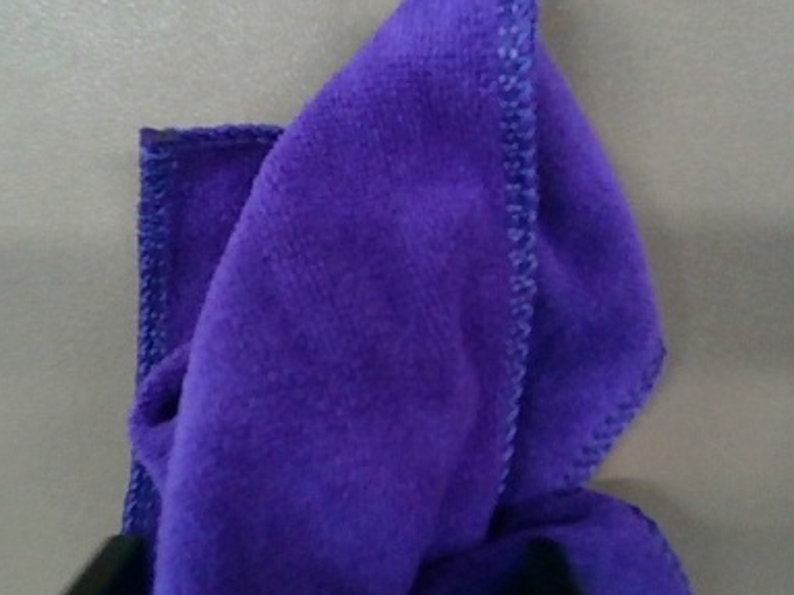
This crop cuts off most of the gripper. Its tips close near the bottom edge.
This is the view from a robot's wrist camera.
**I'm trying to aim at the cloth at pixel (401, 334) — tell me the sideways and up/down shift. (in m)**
Needs 0.011 m to the right and 0.055 m up to point at the cloth.

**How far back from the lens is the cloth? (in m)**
Somewhere near 0.125 m.

